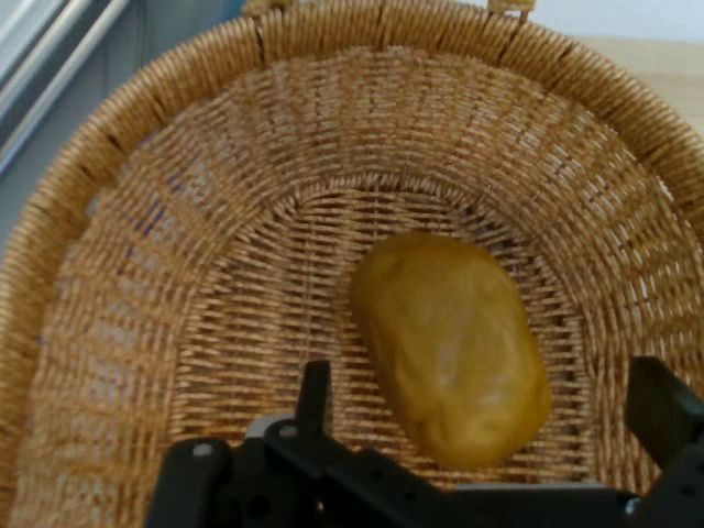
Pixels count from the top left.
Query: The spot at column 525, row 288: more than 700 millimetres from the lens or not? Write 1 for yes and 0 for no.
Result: 0
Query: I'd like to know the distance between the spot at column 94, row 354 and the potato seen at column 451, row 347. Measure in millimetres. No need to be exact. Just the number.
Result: 137
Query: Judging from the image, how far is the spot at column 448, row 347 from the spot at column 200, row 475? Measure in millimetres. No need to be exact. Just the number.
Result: 130
